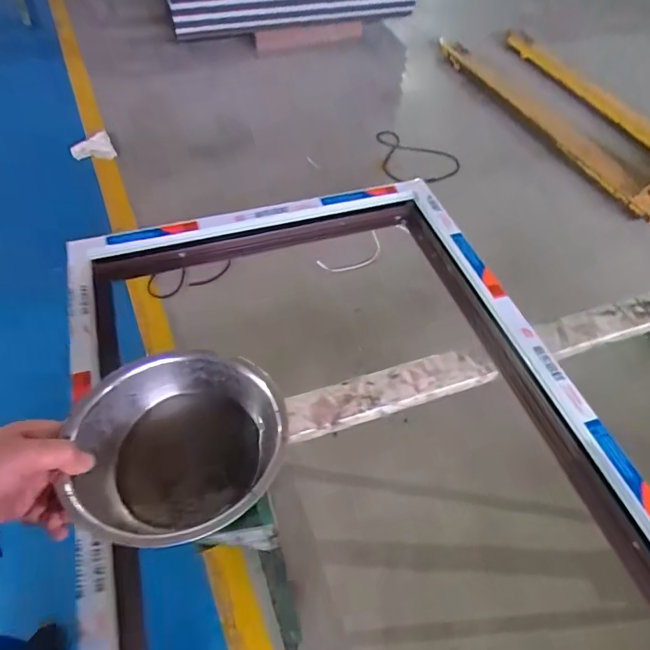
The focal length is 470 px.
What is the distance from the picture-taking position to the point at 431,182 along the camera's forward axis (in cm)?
247.0

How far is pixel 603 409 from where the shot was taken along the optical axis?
1992mm

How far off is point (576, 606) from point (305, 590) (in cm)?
72.1

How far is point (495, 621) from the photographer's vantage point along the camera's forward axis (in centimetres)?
122.5

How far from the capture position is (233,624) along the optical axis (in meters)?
1.18

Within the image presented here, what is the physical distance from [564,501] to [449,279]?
94.8 cm

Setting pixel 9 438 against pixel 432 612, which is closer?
pixel 9 438

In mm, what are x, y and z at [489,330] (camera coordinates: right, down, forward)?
(292, 11, 832)

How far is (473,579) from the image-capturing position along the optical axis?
1.30 meters

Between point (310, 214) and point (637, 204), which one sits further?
point (637, 204)

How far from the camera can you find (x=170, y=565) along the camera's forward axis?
3.480ft

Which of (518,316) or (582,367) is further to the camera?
(582,367)

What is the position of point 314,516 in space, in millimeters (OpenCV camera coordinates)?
(-32, 574, 1404)

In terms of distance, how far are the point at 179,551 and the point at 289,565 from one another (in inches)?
14.48

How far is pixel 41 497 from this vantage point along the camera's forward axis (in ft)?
1.35

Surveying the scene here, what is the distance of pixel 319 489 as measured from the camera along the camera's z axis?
1.45 m

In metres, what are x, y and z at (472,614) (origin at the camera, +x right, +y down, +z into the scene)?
(0.390, 0.762, 1.237)

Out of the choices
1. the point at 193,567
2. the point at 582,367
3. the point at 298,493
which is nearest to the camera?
the point at 193,567

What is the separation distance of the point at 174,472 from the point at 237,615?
0.92 metres

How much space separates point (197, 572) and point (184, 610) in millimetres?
82

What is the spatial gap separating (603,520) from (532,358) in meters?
0.24

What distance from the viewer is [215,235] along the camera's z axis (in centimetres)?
86.0

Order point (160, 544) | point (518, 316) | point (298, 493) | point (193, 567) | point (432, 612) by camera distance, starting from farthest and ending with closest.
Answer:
point (298, 493)
point (432, 612)
point (193, 567)
point (518, 316)
point (160, 544)
